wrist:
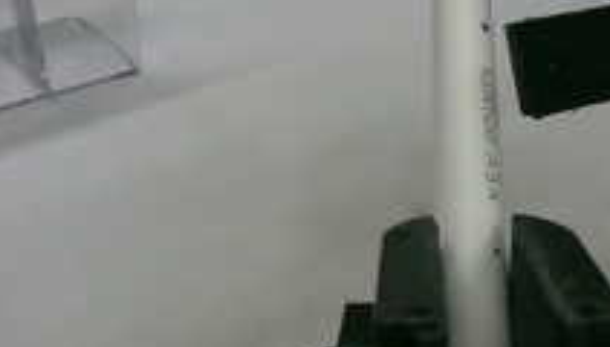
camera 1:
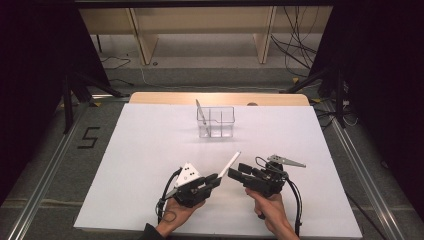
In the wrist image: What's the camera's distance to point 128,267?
around 21.5 cm
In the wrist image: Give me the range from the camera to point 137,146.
around 26.5 cm
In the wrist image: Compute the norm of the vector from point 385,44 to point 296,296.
around 18.8 cm
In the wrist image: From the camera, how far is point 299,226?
around 23.5 cm
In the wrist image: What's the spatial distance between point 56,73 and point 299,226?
around 12.1 cm
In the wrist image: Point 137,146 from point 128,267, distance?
around 6.5 cm
